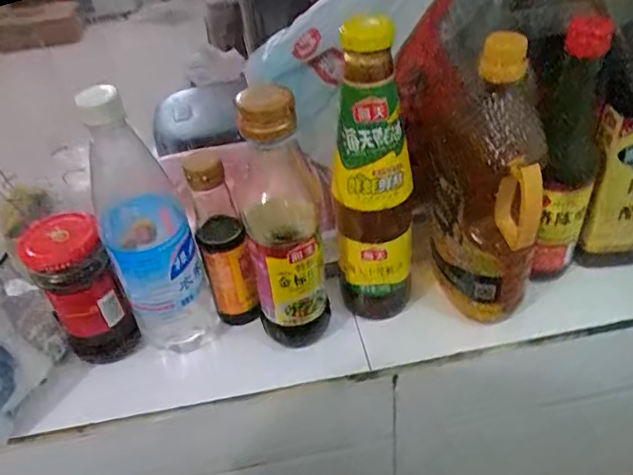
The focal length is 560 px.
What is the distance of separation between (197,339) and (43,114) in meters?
0.238

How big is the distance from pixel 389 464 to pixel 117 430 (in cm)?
29.3

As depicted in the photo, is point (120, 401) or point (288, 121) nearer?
point (288, 121)

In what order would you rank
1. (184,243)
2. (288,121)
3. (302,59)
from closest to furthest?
(288,121), (184,243), (302,59)

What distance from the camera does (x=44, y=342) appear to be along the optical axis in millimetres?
492

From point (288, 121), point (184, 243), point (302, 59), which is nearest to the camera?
point (288, 121)

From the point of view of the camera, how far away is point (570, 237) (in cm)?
50.6

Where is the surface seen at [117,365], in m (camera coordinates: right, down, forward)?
(-0.184, 0.118, 0.512)

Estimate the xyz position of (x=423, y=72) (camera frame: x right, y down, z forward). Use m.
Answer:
(0.093, -0.143, 0.480)

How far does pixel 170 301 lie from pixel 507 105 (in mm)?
313

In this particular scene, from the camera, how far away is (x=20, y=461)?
0.493 metres

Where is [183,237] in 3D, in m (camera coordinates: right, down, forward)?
(-0.106, 0.000, 0.442)

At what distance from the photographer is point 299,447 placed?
21.77 inches

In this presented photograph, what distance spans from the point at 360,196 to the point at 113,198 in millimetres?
234

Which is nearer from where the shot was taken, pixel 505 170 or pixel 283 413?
pixel 505 170

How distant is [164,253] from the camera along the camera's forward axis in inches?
17.18

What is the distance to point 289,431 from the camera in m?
0.532

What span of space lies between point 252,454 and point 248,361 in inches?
4.29

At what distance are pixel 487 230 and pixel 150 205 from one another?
297 millimetres

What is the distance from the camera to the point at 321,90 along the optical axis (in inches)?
20.11

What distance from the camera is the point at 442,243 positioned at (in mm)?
496

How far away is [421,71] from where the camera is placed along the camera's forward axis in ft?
1.572
